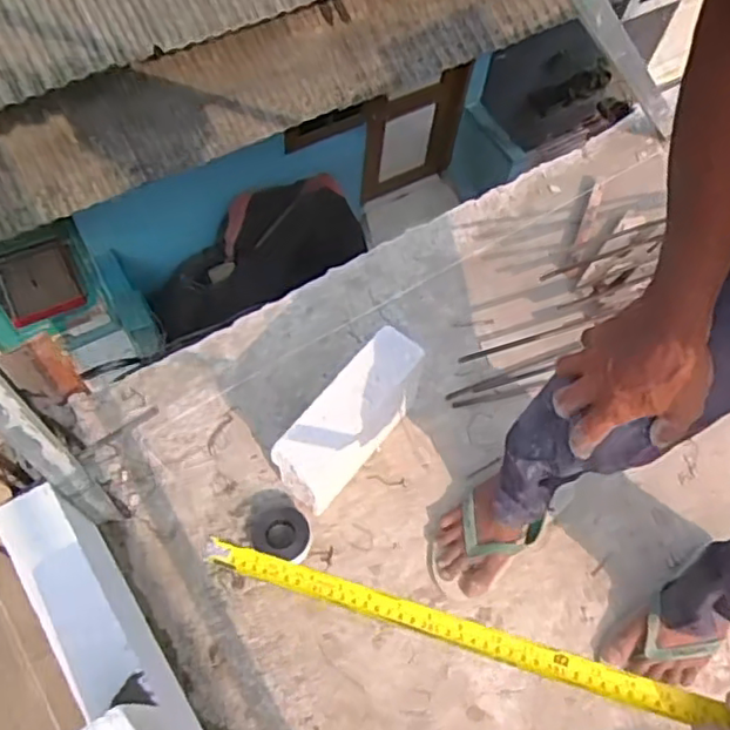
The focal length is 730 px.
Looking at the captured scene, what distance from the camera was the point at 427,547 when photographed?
1080 mm

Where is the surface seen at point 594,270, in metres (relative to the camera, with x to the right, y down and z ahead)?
(0.408, -0.168, 1.296)

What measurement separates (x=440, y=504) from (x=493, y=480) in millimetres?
89

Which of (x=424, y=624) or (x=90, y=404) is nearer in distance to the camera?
(x=424, y=624)

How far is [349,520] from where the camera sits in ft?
3.640

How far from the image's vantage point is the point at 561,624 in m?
1.053

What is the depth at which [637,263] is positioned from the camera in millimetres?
1284

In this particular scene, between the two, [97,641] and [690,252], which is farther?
[97,641]

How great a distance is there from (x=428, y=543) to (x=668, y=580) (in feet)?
1.174

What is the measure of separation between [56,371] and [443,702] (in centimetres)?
76.8

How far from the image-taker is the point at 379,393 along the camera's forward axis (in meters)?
0.994

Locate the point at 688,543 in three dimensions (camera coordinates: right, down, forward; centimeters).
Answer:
(49.0, 27.1, 110.6)

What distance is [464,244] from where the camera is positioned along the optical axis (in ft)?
4.476

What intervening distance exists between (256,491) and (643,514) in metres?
0.598

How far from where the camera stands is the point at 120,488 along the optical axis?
1.124 m

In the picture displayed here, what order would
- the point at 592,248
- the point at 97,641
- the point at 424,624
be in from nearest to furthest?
the point at 424,624
the point at 97,641
the point at 592,248

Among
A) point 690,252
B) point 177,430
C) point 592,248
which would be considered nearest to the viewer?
point 690,252

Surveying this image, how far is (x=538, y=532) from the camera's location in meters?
1.086

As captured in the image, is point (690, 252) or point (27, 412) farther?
point (27, 412)

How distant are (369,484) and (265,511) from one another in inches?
6.47

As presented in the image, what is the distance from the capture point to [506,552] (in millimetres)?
1062

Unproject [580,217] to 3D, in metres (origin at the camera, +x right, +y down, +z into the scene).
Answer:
(0.402, -0.275, 1.361)

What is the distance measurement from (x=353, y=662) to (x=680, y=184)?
0.799 meters
